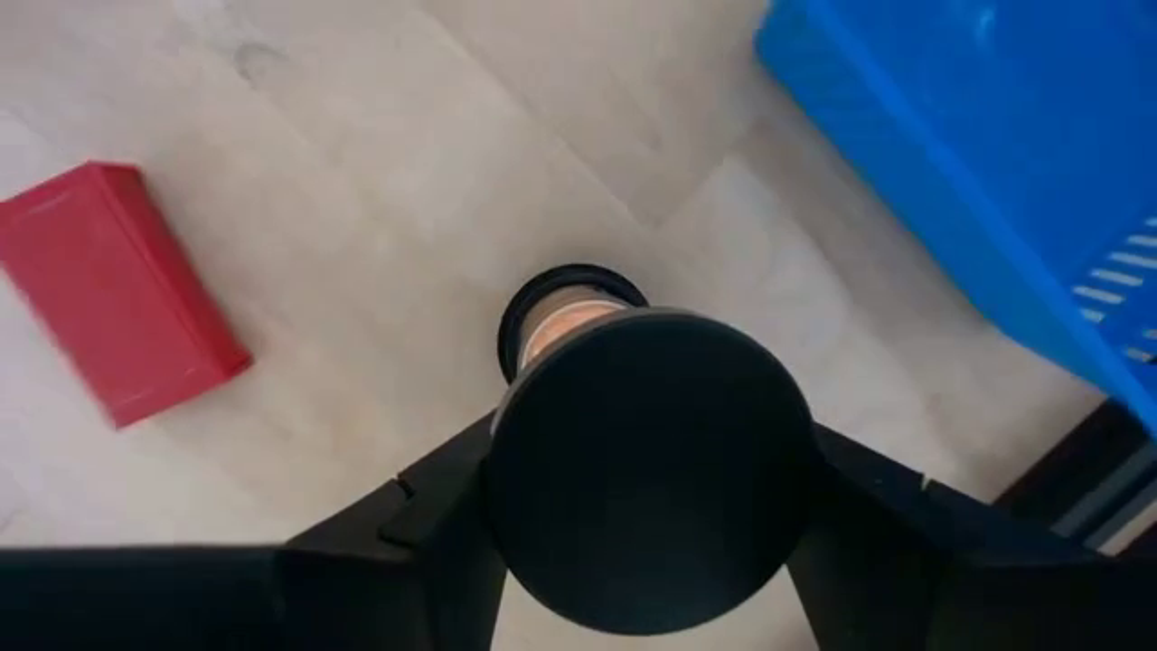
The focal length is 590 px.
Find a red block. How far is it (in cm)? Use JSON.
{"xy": [94, 261], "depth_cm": 14.2}
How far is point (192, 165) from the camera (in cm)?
15.4
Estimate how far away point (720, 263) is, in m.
0.173
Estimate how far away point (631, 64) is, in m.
0.159
